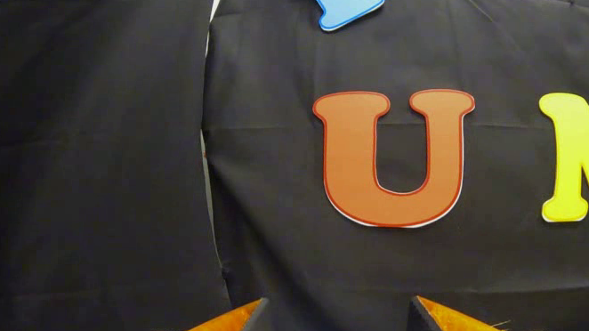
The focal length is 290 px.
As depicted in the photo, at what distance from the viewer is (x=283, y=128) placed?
23.97 inches

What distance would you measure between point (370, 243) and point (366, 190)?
0.120m

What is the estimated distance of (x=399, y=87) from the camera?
51.8 centimetres

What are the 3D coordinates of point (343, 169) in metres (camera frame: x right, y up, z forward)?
(0.097, -0.009, 0.553)

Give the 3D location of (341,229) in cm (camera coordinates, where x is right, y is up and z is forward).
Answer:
(9.2, -14.4, 54.9)

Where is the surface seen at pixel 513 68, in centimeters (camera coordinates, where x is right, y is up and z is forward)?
(41.4, 23.3, 40.5)

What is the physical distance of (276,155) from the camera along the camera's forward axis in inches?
24.00

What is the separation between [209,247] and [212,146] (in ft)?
0.890

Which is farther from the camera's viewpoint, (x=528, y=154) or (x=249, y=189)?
(x=249, y=189)

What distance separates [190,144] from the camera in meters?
0.628

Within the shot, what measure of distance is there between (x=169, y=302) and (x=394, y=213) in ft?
1.805

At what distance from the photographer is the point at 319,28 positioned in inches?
23.36

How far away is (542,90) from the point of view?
37.6cm

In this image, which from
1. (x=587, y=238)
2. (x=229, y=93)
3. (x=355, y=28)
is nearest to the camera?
(x=587, y=238)

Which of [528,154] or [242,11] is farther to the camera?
[242,11]

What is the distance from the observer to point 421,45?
1.631ft

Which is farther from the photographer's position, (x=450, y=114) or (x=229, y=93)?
(x=229, y=93)

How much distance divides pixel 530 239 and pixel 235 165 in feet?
2.149

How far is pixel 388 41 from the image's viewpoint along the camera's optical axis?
1.729ft

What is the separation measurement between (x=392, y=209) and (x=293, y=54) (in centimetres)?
44.8

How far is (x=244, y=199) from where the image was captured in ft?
2.070

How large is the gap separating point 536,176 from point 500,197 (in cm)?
8.8

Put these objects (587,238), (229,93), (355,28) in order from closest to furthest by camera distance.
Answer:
(587,238), (355,28), (229,93)
